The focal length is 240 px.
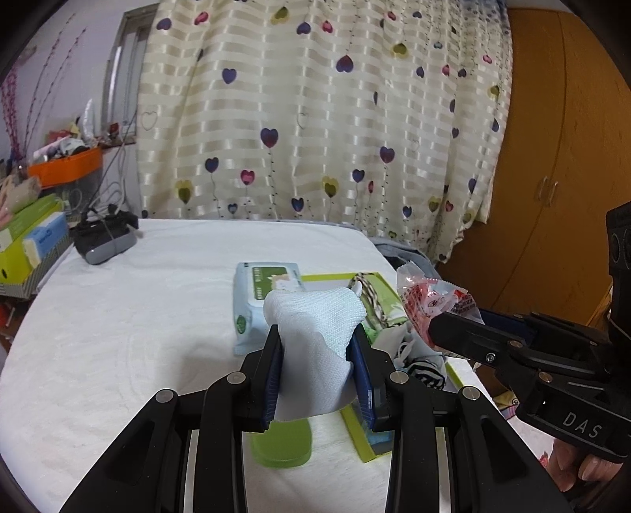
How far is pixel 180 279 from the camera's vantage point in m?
0.37

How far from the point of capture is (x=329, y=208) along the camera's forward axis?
843 millimetres

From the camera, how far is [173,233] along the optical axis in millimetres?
479

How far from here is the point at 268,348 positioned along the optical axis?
0.10 metres

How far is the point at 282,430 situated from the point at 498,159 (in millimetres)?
1152

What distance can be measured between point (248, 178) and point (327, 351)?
713 millimetres

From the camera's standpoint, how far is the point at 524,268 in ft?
2.23

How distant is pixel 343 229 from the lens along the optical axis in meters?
0.64

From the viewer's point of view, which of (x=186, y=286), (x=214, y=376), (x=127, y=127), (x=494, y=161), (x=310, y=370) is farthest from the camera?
(x=494, y=161)

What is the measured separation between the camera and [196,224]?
0.53 metres

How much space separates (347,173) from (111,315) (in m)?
0.75

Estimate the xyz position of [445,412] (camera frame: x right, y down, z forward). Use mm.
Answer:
(43, 47, 61)

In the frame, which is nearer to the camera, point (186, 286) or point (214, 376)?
point (214, 376)

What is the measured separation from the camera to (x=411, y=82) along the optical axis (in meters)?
0.62

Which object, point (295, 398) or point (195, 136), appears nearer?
point (295, 398)

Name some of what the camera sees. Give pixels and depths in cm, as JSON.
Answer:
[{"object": "white cloth-covered table", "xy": [138, 316], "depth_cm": 28.2}, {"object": "green tray", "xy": [367, 446], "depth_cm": 18.0}, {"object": "green oval lid", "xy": [282, 444], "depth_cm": 15.1}, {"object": "packet", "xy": [430, 304], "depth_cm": 11.9}]

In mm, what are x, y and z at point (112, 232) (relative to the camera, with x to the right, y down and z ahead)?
(-407, -71, 358)

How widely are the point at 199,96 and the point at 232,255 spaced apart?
1.540ft
